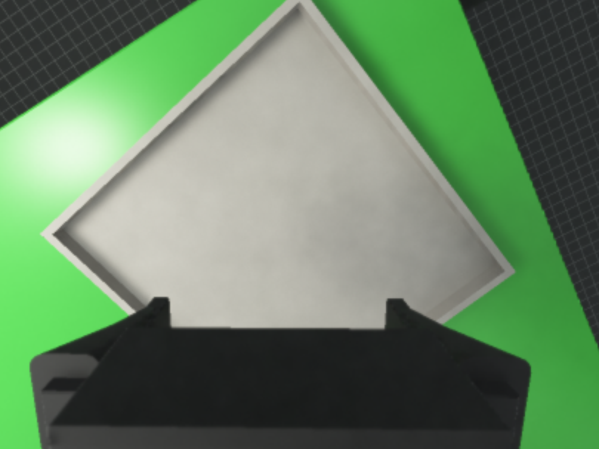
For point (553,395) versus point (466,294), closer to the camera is point (466,294).
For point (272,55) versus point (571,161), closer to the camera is point (272,55).
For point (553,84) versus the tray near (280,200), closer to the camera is the tray near (280,200).
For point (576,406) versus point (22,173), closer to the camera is point (22,173).
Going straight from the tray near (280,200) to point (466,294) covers 6 inches.
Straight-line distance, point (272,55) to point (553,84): 37 inches.
